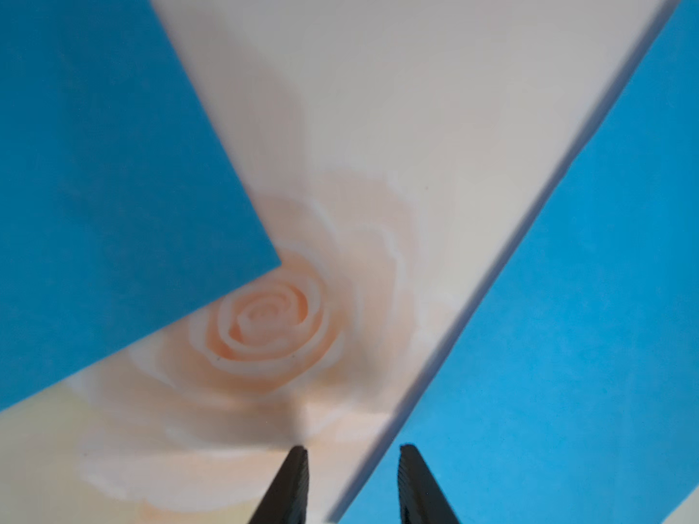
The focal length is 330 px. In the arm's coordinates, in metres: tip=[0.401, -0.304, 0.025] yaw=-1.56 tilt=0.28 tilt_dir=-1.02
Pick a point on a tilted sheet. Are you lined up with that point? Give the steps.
Tilted sheet: pixel (632, 352)
Going straight down, the gripper lands at: (350, 440)
Error right in the picture ≈ 0.112 m
Error up in the picture ≈ 0.013 m
Picture right, in the arm's axes = (cos(yaw), sin(yaw)) = (cos(-1.56), sin(-1.56)) = (0.011, -1.000)
Picture up, in the arm's axes = (-sin(yaw), cos(yaw)) = (1.000, 0.011)
Move = error right · picture right + error up · picture up = 0.112 · (0.011, -1.000) + 0.013 · (1.000, 0.011) = (0.014, -0.112) m
New position = tip + move = (0.401, -0.304) + (0.014, -0.112) = (0.415, -0.416) m
Length of the move = √(0.014² + (-0.112)²) = 0.113 m
Lined up (within 0.02 m)? 0.113 ≥ 0.02, so no
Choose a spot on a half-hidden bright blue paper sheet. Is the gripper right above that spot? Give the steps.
Half-hidden bright blue paper sheet: pixel (53, 200)
Going straight down, the gripper lands at: (350, 440)
Error right in the picture ≈ -0.062 m
Error up in the picture ≈ 0.072 m
Picture right, in the arm's axes = (cos(yaw), sin(yaw)) = (cos(-1.56), sin(-1.56)) = (0.011, -1.000)
Picture up, in the arm's axes = (-sin(yaw), cos(yaw)) = (1.000, 0.011)
Move = error right · picture right + error up · picture up = -0.062 · (0.011, -1.000) + 0.072 · (1.000, 0.011) = (0.071, 0.063) m
New position = tip + move = (0.401, -0.304) + (0.071, 0.063) = (0.472, -0.241) m
Length of the move = √(0.071² + 0.063²) = 0.095 m
Lined up (within 0.02 m)? 0.095 ≥ 0.02, so no
